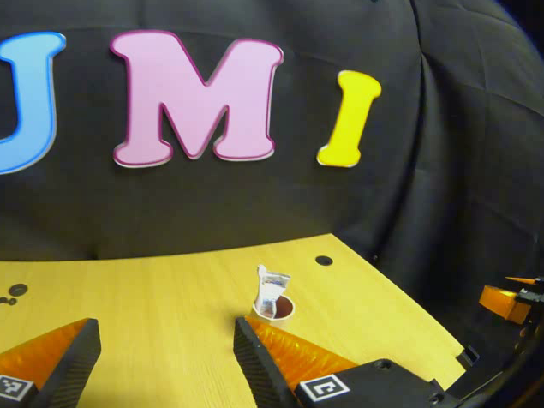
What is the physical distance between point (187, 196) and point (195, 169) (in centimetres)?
7.9

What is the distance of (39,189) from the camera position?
0.407 meters

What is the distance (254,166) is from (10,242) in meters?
0.642

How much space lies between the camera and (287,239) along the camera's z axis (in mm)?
865

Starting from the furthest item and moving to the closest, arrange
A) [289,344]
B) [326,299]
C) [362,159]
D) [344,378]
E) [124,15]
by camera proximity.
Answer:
[362,159] > [326,299] > [124,15] > [289,344] > [344,378]

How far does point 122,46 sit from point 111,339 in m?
0.629

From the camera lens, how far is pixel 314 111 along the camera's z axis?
632 mm

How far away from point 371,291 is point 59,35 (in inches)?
38.50

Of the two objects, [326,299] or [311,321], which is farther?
[326,299]

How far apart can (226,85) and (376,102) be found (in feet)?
1.526

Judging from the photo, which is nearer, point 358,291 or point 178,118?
point 178,118

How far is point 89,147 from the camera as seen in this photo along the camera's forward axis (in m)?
0.421

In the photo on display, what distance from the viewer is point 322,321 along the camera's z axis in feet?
1.883

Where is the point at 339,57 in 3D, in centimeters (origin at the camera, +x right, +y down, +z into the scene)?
(20.6, -39.5, 58.8)

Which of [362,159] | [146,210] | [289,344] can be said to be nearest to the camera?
[289,344]

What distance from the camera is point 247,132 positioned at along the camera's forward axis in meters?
0.573

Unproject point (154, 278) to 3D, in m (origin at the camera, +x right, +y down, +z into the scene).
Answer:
(-0.281, 0.215, 0.615)

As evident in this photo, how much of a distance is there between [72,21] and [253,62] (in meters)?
0.360

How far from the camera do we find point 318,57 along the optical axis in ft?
1.841

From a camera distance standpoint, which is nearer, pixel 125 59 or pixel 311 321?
pixel 125 59

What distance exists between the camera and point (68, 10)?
26.4 centimetres

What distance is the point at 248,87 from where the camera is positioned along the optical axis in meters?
0.518

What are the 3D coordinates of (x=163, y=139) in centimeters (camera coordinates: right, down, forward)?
(-20.5, -14.6, 49.0)
